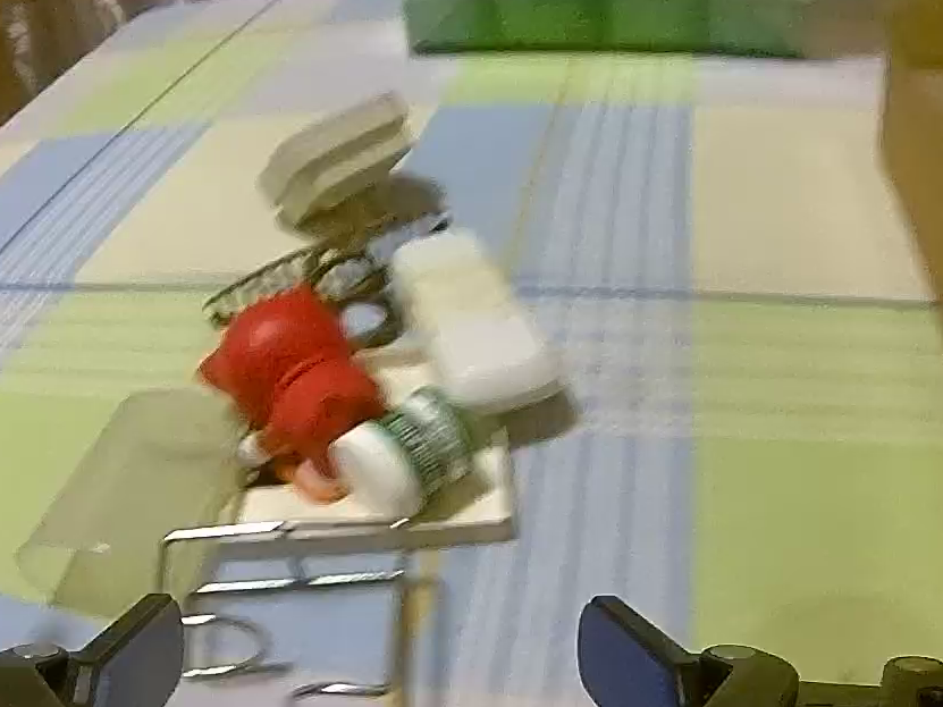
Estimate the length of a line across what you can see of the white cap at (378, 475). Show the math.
True span: about 3.0 cm
Endpoints: (349, 431), (407, 517)
Span in pixels = sqrt((407 - 349)^2 + (517 - 431)^2) = 104 px
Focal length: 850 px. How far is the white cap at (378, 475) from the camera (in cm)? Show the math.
Distance = focal length * true span / span in pixels = 850 * 3.0 / 104 = 24.5 cm
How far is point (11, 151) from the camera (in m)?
0.56
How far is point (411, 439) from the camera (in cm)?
24.2
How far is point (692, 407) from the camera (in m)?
0.27
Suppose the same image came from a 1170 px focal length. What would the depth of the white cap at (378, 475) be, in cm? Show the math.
Distance = focal length * true span / span in pixels = 1170 * 3.0 / 104 = 33.8 cm
